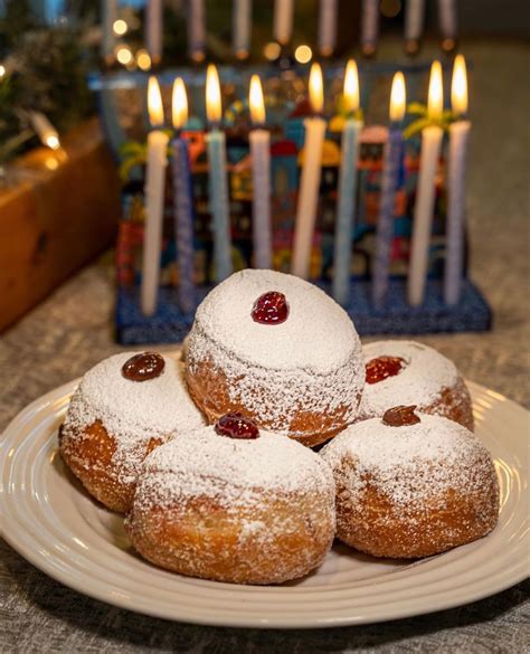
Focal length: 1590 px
How far is the spot at pixel (x=104, y=280) from where the picture was taken?
1) 87.8 centimeters 2) 178.4 centimeters
1

Identify the one closer to the camera: the powdered sugar doughnut at (x=233, y=509) or the white candle at (x=457, y=185).
1) the powdered sugar doughnut 2) the white candle
1

what is distance of the blue candle at (x=346, y=190) to the camera
1) 165.2 centimeters 2) 38.5 centimeters 3) 79.8 centimeters
3

How much distance separates the camera from the candle flame at (x=460, y=86)?
1) 77.5 centimeters 2) 327.4 centimeters 3) 125.3 centimeters 4) 202.5 centimeters
1

